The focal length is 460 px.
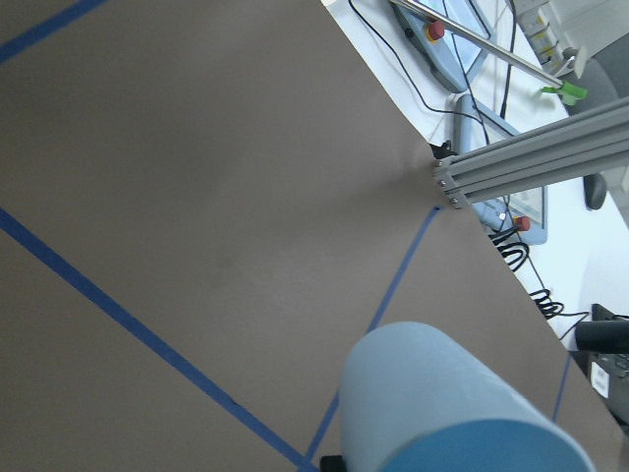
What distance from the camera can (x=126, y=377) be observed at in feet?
1.076

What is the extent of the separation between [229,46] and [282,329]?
27.0cm

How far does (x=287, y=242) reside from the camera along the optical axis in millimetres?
437

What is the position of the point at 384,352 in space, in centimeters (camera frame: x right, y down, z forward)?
(2.7, 4.4, 17.7)

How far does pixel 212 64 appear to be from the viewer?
1.370ft

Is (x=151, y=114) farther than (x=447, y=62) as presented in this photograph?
No

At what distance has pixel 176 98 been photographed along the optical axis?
0.390 m

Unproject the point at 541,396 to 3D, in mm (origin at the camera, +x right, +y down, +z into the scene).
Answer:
(338, 236, 682)

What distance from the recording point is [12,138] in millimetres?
309

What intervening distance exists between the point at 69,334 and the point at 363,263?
289mm

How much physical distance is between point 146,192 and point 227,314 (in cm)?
11.9

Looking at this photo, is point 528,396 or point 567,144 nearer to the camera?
point 567,144

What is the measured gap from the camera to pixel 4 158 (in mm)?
304

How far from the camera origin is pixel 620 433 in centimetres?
84.7

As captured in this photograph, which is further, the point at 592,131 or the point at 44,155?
the point at 592,131

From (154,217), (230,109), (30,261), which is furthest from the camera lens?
(230,109)

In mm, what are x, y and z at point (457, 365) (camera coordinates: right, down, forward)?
(51, 45, 163)

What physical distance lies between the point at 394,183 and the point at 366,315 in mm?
166

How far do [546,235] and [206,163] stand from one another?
0.780 meters

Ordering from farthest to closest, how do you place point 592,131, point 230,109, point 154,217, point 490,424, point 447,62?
point 447,62, point 592,131, point 230,109, point 154,217, point 490,424

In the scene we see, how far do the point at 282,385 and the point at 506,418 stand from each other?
292 mm

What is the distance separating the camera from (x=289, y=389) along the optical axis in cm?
41.2

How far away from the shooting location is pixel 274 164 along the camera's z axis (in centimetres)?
44.2
